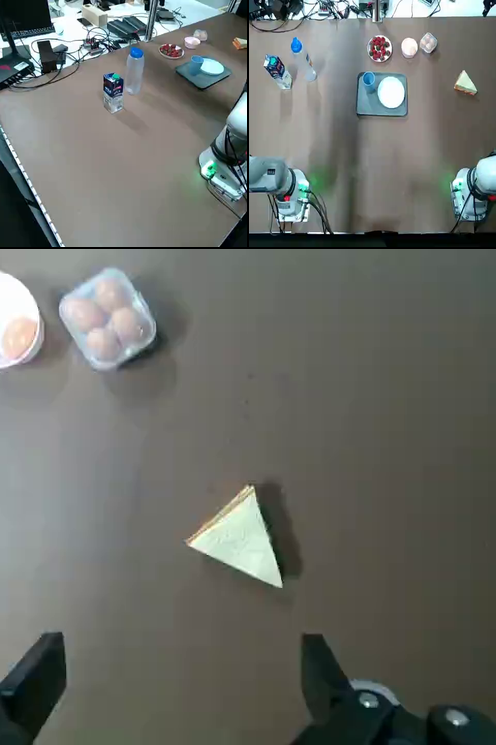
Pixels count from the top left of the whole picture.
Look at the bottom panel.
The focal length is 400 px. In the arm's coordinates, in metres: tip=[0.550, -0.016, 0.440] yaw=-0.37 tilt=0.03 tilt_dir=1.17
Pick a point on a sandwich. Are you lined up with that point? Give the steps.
Sandwich: pixel (238, 537)
Spot straight below the gripper: (203, 510)
Error right in the image ≈ 0.048 m
Error up in the image ≈ -0.032 m
Image right, in the arm's axes = (cos(yaw), sin(yaw)) = (cos(-0.37), sin(-0.37)) = (0.932, -0.362)
Image up, in the arm's axes = (-sin(yaw), cos(yaw)) = (0.362, 0.932)
Move = error right × image right + error up × image up = 0.048 × (0.932, -0.362) + (-0.032) × (0.362, 0.932) = (0.033, -0.047) m
Target = tip + move = (0.550, -0.016) + (0.033, -0.047) = (0.583, -0.063) m
Length of the move = √(0.033² + (-0.047)²) = 0.057 m
Lined up (within 0.02 m)? 0.057 ≥ 0.02, so no
